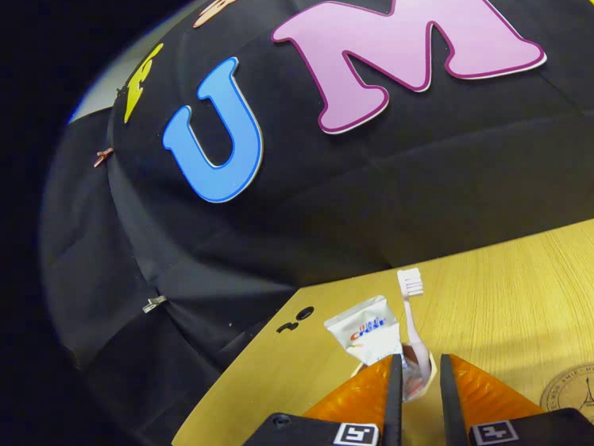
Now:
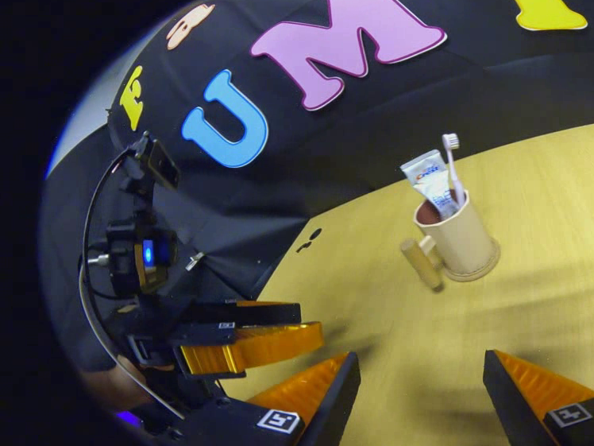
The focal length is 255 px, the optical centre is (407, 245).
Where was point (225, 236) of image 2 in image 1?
[193, 285]
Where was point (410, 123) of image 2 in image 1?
[469, 180]
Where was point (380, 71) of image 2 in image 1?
[448, 89]
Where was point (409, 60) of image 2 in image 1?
[492, 80]
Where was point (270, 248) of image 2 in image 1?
[247, 311]
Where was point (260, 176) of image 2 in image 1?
[243, 221]
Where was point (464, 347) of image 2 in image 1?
out of view
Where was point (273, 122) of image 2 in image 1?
[271, 143]
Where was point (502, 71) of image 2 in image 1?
out of view
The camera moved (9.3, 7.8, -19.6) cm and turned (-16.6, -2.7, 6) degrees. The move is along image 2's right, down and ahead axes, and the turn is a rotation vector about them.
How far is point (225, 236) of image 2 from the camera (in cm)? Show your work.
In image 1: (193, 285)
Lens distortion: too large to triangulate
Estimated depth ≈ 84.2 cm
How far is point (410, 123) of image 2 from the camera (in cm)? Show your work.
In image 1: (469, 180)
Lens distortion: too large to triangulate
Estimated depth ≈ 51.2 cm
